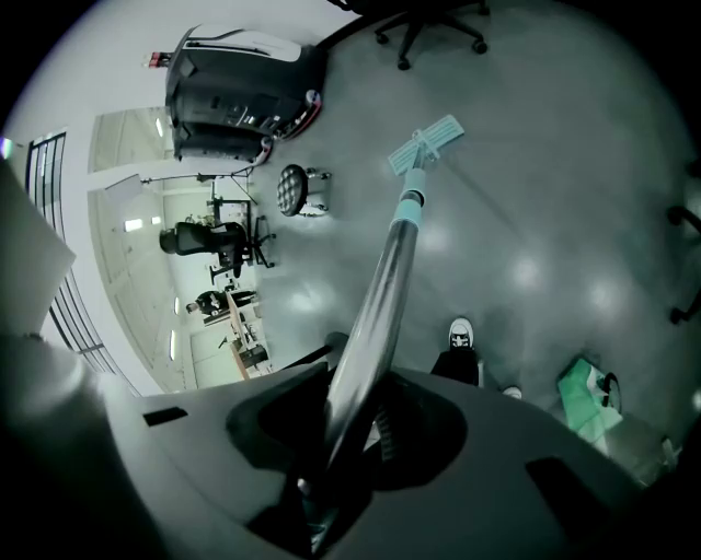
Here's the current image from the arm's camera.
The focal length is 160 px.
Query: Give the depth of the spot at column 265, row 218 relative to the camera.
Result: 1.84 m
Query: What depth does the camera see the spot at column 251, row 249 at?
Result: 2.26 m
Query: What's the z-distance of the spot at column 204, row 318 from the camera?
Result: 5.73 m
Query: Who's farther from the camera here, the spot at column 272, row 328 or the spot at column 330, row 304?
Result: the spot at column 272, row 328
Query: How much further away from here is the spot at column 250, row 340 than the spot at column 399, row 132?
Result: 4.16 m
